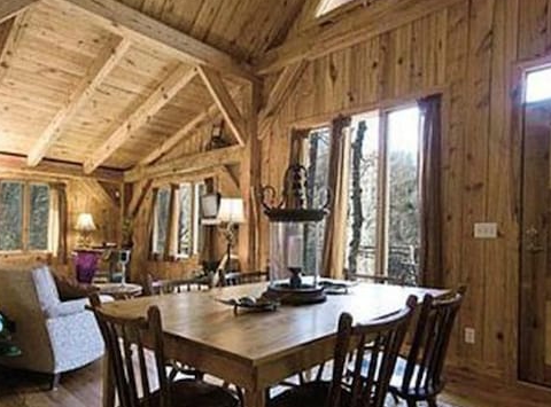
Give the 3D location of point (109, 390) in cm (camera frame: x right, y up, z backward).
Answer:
(-74, -83, -187)

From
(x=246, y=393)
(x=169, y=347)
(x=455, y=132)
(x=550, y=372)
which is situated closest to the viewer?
(x=246, y=393)

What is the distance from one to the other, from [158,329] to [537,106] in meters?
3.25

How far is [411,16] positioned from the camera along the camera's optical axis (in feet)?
13.6

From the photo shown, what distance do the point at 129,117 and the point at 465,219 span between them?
4814mm

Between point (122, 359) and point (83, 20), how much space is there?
4.05m

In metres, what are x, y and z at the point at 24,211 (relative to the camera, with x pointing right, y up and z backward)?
(-4.32, -0.14, -7.41)

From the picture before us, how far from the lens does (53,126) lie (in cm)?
607

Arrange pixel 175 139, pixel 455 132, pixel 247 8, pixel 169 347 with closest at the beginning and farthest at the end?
pixel 169 347
pixel 455 132
pixel 247 8
pixel 175 139

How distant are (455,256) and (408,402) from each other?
2.05 meters

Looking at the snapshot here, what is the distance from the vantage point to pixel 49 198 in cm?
768

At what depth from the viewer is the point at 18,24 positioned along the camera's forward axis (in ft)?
14.3

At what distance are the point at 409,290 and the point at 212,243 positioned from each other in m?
4.25

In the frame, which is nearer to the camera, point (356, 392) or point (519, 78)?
point (356, 392)

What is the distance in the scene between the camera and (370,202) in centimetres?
463

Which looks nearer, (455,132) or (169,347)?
(169,347)

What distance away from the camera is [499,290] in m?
3.45

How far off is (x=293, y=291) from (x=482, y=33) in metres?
2.84

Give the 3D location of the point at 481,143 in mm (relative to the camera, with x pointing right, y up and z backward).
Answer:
(1690, 485, -3625)

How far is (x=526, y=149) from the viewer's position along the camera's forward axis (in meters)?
3.38

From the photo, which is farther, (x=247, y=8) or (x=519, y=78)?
(x=247, y=8)

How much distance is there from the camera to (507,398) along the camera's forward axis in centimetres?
302

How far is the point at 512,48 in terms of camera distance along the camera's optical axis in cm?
351
